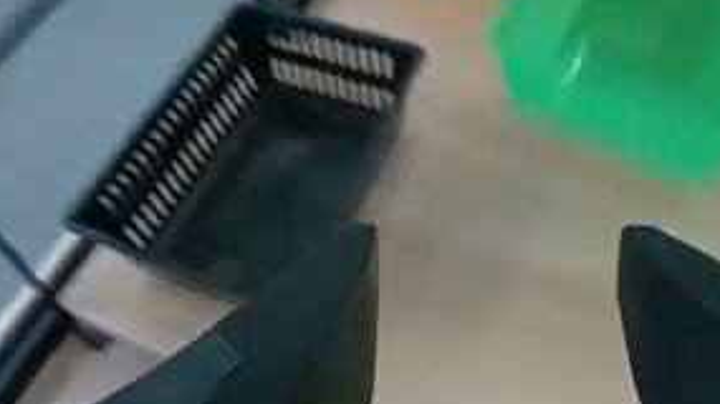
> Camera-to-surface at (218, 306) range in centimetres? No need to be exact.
40
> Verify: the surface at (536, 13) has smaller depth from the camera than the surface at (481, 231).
yes
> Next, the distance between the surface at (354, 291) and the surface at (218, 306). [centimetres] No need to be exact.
32
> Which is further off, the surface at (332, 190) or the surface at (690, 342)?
surface at (332, 190)
